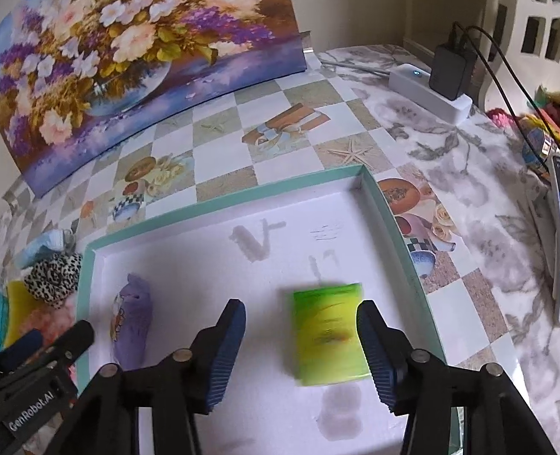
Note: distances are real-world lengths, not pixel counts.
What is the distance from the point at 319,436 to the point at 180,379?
13.3cm

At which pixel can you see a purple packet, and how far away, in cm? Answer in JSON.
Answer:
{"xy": [133, 319], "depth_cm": 17.2}

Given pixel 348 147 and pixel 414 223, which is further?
pixel 348 147

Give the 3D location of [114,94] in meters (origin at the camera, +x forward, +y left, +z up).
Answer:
(0.316, 0.265, 0.210)

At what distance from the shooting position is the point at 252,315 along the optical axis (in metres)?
0.19

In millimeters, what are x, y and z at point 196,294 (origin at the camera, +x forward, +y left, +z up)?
(206, 70, -55)

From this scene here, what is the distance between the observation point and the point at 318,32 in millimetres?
382

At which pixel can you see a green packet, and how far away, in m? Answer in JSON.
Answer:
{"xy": [330, 335], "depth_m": 0.149}

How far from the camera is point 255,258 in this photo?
21.4 cm

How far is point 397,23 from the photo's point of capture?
14.77 inches

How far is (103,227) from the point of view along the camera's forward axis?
0.28 meters

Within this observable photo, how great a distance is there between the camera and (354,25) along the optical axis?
1.244 feet

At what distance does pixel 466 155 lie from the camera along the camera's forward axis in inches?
8.99

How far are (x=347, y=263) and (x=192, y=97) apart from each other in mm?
336

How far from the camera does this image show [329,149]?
0.26 m

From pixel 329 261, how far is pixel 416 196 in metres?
0.10

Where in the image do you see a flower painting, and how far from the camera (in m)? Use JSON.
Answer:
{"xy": [131, 45], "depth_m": 0.275}

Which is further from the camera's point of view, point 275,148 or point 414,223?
point 275,148

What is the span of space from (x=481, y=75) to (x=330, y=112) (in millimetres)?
248

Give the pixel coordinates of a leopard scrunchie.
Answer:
(54,277)

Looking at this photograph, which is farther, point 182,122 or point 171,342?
point 182,122
